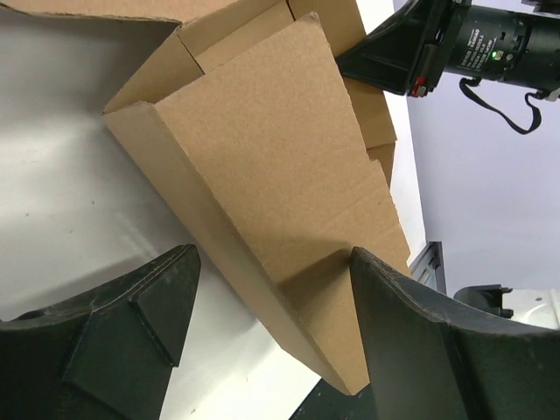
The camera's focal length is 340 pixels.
Straight-line range from the fingertips to the box at pixel <272, 149>: 5 cm.
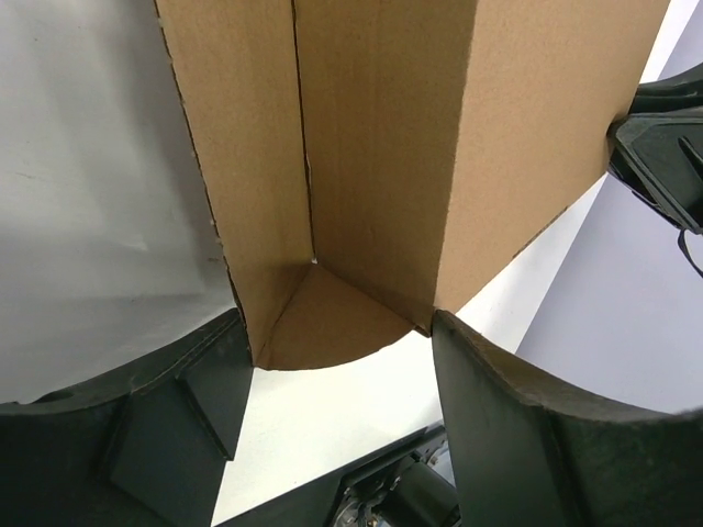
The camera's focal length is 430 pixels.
Straight-line range from the fingertips to the box at pixel <375, 154>: 6 cm.
